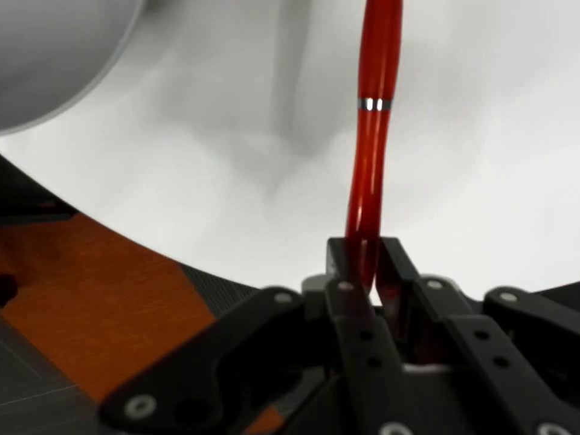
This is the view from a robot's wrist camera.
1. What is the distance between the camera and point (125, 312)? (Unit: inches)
Point (125, 312) sits about 54.1 inches away.
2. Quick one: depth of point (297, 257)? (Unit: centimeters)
28.8 centimeters from the camera.
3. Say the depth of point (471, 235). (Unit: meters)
It's about 0.285 meters away.
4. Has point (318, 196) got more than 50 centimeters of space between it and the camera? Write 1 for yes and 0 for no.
0
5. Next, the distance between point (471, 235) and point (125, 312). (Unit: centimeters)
Approximately 129.1 centimeters.
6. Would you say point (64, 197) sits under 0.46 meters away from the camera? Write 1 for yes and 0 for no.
1
